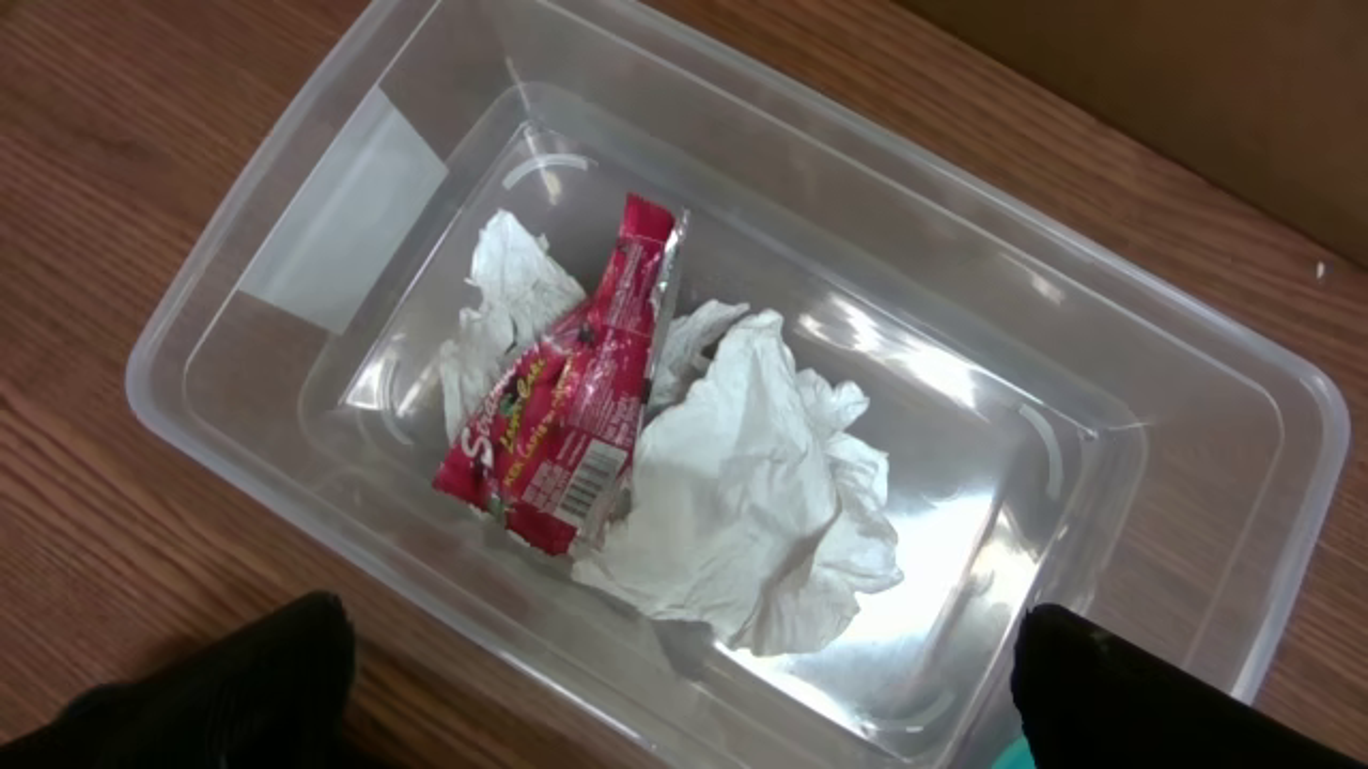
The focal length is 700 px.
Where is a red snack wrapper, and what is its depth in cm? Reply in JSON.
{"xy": [539, 460], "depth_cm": 26.3}
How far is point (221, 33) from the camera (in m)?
0.33
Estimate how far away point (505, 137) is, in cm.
31.0
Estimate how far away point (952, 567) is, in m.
0.29
